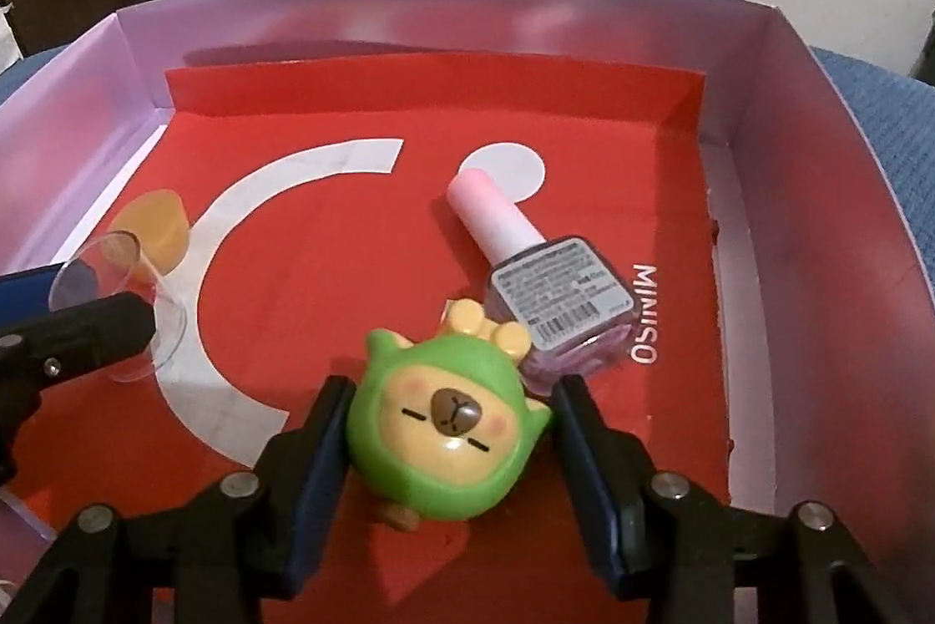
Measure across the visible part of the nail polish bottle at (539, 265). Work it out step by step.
Physical size ≈ 3.2 cm
Opposite edges: (485, 295), (585, 240)
Apparent size = √((585 - 485)² + (295 - 240)²) = 114 px
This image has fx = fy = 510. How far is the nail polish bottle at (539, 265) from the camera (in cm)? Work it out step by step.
Distance from the camera = focal length × physical size / apparent size = 510 × 3.2 / 114 = 14.3 cm
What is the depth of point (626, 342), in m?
0.136
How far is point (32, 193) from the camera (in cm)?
18.5
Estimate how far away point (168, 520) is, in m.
0.070
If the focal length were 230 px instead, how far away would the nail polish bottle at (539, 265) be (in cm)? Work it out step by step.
Distance from the camera = focal length × physical size / apparent size = 230 × 3.2 / 114 = 6.5 cm
